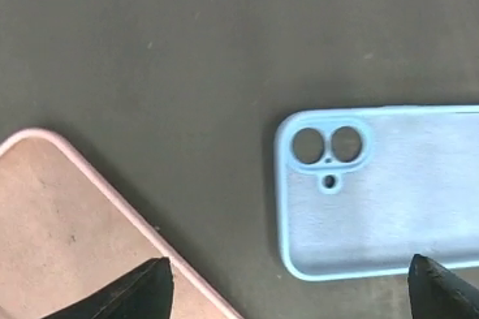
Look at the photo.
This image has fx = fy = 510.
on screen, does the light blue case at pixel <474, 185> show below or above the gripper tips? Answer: above
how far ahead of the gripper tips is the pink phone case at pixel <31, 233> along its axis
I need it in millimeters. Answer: 44
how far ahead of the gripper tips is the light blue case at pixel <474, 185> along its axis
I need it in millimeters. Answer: 85
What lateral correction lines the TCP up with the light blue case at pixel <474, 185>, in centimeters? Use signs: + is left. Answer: -9.0
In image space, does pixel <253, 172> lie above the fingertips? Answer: yes
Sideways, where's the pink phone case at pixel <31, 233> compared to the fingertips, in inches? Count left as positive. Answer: 4.2
